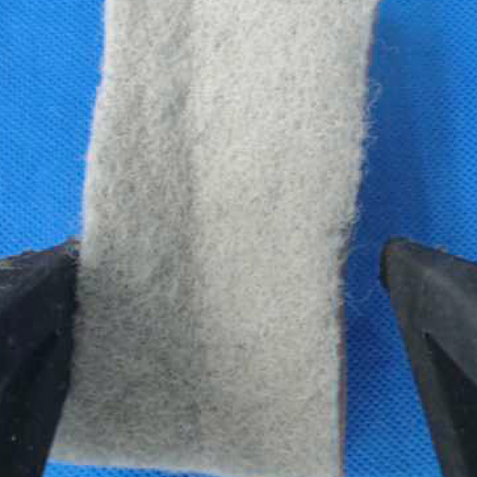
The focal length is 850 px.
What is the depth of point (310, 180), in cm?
15.2
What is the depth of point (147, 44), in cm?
15.4
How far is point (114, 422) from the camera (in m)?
0.15
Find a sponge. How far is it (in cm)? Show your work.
Position in the image: (226, 200)
Opposite edges: (85, 188), (354, 217)
Apparent size = sqrt((354 - 85)^2 + (217 - 188)^2) = 271 px
Physical size ≈ 5.2 cm
Depth = focal length * physical size / apparent size = 850 * 5.2 / 271 = 16.3 cm
